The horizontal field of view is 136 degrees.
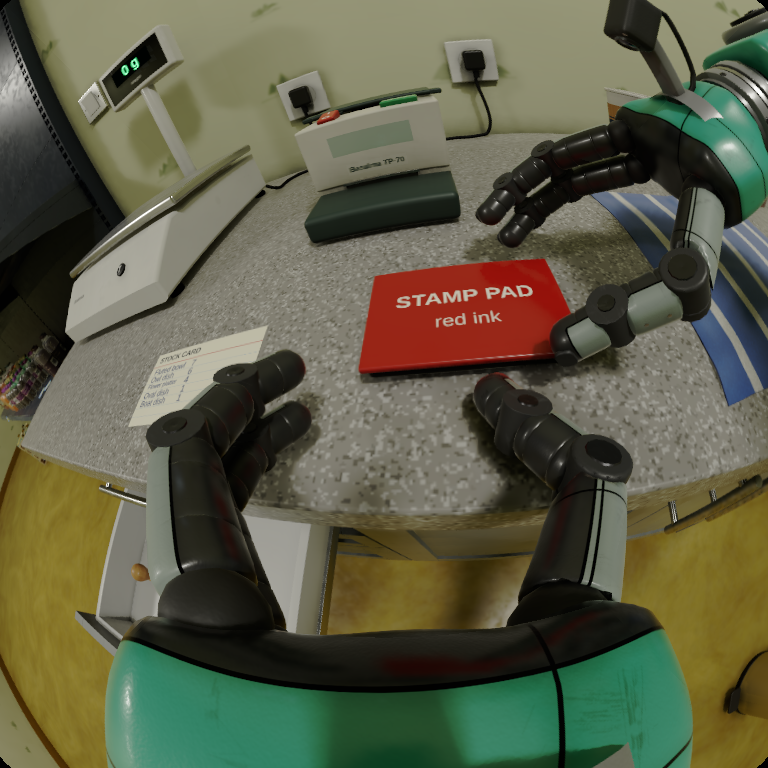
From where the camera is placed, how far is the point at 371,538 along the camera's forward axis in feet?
1.52

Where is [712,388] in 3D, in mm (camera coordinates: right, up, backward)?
(177, -2, -109)

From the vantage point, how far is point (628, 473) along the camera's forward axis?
0.07m

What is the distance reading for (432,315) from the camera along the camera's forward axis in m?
0.16

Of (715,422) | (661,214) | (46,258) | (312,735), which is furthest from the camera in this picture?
(46,258)

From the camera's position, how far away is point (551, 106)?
1.255ft

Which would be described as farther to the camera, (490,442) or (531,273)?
(531,273)

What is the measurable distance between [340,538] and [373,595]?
493 millimetres

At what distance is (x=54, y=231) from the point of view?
533mm

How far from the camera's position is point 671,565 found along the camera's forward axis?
2.028 feet

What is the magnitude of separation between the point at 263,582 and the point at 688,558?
1.27 metres

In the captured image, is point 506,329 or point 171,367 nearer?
point 506,329

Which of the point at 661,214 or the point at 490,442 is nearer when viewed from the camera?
the point at 490,442

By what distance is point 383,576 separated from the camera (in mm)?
888

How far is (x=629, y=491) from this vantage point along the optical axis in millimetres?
102

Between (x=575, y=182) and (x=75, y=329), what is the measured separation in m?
0.63

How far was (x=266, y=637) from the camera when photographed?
30mm

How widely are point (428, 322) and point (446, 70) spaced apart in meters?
0.56

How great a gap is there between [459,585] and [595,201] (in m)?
0.97

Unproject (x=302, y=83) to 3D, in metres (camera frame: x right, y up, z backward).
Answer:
(-0.147, 0.543, -0.390)

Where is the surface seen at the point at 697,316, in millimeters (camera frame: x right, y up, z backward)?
(114, 24, -76)

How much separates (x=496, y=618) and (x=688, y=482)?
918 mm

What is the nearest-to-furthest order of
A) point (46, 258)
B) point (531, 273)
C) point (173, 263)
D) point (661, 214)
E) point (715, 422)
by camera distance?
point (715, 422)
point (531, 273)
point (661, 214)
point (173, 263)
point (46, 258)
